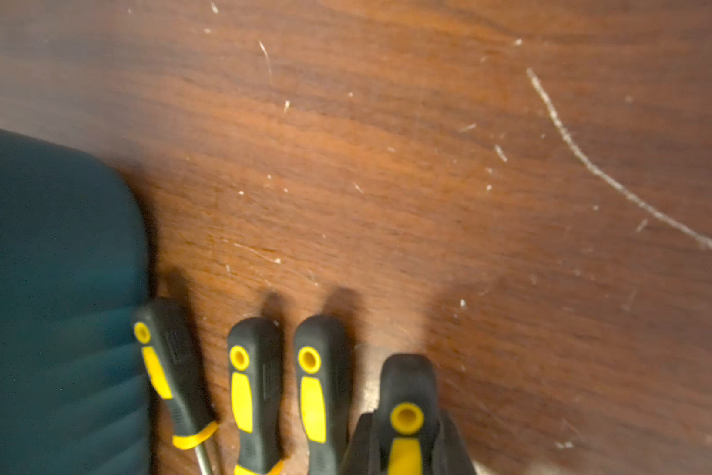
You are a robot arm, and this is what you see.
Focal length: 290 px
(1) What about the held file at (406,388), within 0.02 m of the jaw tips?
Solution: no
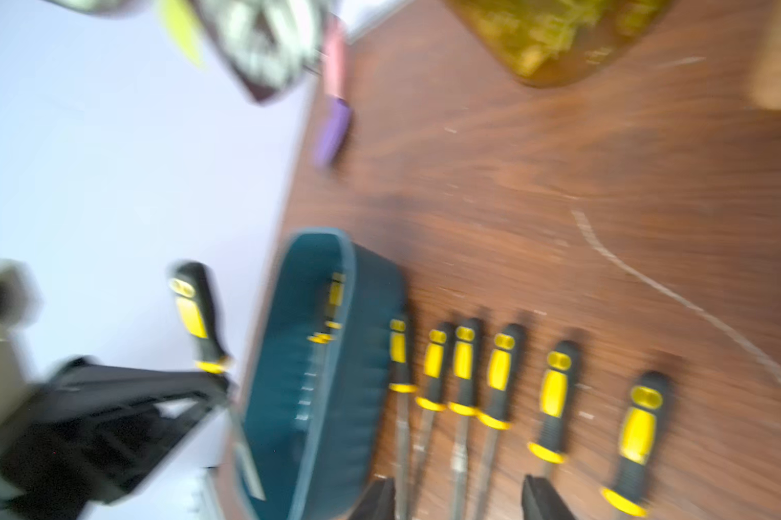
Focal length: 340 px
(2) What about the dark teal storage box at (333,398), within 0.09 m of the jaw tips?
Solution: no
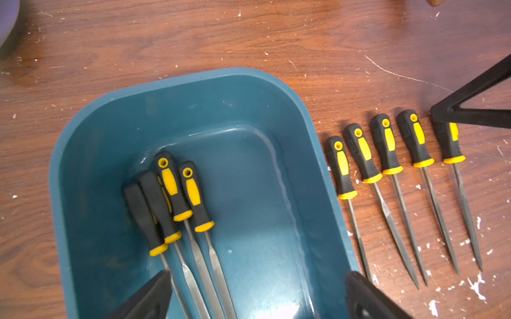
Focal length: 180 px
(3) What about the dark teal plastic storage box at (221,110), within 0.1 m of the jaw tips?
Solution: no
